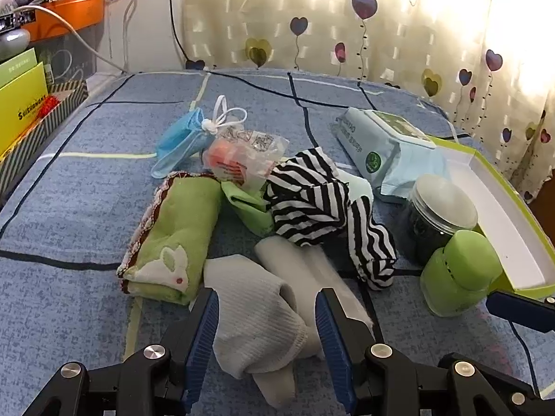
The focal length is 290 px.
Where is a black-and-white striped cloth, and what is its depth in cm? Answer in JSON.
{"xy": [306, 197], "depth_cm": 20.8}
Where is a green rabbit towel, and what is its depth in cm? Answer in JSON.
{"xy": [165, 256], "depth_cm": 17.7}
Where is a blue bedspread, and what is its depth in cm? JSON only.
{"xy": [45, 303], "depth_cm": 16.7}
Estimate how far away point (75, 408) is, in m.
0.050
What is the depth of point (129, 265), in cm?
17.6
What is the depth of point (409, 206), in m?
0.237
